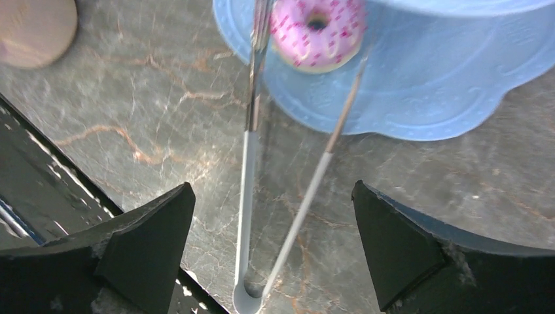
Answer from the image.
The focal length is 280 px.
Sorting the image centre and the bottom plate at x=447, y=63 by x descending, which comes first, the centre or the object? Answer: The object
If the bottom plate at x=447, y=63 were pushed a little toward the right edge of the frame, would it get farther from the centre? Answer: Yes
